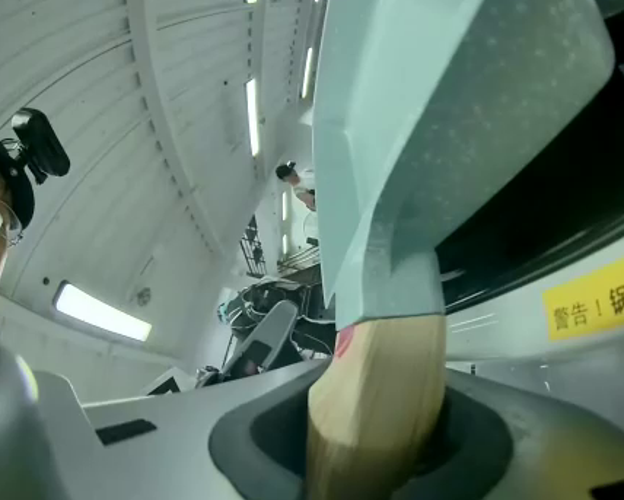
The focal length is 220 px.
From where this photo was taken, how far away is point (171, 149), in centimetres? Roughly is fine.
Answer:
approximately 220 cm
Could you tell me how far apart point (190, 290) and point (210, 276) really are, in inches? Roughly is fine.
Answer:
approximately 20 in
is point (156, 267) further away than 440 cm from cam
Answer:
no
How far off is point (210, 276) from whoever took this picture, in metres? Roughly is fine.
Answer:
approximately 4.05 m
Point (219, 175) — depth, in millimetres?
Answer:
approximately 3556 mm
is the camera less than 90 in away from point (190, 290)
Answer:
no
